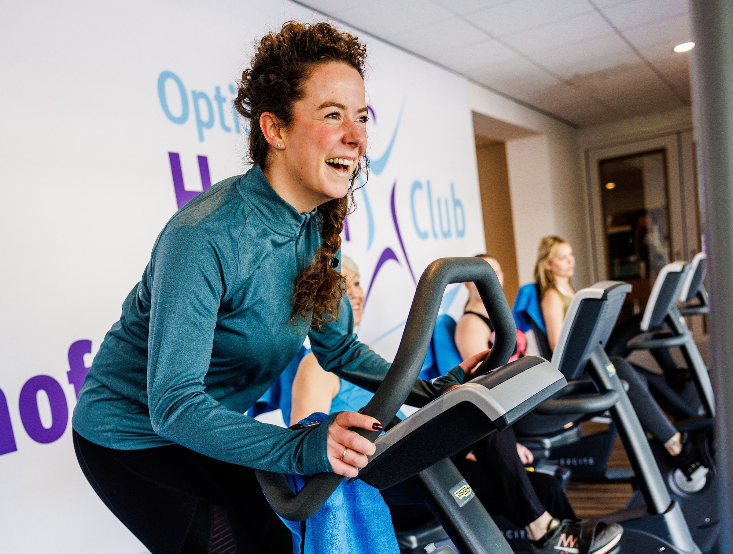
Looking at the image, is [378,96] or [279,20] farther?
[378,96]

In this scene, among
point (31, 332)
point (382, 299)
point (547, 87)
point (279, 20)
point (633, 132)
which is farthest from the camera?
point (633, 132)

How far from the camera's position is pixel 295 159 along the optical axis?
1.16 metres

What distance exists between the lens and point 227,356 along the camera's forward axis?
45.5 inches

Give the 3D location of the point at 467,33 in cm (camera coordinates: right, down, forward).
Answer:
(68, -164, 418)

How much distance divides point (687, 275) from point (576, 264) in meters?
4.09

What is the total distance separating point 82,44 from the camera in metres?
2.40

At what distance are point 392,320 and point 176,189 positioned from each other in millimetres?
1827

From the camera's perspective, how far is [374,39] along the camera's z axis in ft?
13.5

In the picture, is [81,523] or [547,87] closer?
[81,523]

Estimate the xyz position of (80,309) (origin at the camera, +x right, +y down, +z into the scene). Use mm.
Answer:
(-1071, 123, 2332)

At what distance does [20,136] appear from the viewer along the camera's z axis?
2.18 meters

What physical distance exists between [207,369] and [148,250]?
1.74 m

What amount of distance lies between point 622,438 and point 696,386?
1.47 metres

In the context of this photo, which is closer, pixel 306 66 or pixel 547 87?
pixel 306 66

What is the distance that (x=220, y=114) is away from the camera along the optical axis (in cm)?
298

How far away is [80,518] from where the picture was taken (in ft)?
7.48

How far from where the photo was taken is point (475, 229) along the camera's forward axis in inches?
205

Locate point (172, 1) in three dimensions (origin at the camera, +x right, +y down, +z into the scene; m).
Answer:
(-0.87, -1.23, 2.78)

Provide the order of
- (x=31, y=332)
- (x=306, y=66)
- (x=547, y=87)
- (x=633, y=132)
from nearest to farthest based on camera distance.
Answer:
(x=306, y=66) → (x=31, y=332) → (x=547, y=87) → (x=633, y=132)

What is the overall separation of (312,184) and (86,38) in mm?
1772

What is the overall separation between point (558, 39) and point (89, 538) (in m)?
4.19

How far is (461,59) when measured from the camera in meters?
4.74
